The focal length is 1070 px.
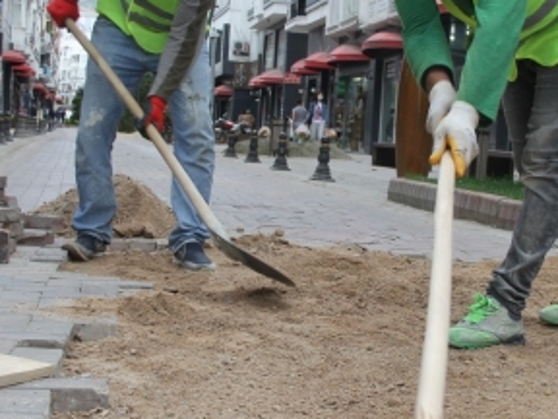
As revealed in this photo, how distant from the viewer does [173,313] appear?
3.61m

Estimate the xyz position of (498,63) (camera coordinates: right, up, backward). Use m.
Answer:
(0.61, 0.41, -2.92)

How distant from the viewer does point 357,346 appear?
3.26 meters

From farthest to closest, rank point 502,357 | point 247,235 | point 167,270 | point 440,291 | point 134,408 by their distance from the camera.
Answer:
point 247,235, point 167,270, point 502,357, point 134,408, point 440,291

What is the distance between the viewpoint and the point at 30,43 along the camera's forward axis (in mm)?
66294

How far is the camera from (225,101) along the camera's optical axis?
225 ft

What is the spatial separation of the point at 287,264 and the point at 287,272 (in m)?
0.25

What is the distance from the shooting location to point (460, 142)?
2695mm

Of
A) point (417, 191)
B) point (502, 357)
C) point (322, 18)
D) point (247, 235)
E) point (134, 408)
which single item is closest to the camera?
point (134, 408)

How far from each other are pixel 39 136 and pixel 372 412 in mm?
31076

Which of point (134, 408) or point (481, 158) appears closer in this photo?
point (134, 408)

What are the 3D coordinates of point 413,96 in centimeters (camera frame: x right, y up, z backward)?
(139, 117, -1090)

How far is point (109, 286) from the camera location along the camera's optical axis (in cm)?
416

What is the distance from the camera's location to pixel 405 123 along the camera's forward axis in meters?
11.5

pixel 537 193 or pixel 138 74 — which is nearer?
pixel 537 193

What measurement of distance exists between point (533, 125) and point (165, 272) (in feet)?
5.99

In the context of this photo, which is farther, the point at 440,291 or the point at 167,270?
the point at 167,270

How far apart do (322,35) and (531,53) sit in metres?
37.6

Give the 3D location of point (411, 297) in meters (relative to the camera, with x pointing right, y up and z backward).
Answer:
(0.52, -0.35, -4.19)

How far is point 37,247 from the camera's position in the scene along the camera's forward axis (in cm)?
524

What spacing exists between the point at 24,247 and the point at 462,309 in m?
2.28

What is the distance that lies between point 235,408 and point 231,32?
59.4m

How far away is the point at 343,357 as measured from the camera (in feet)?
10.1
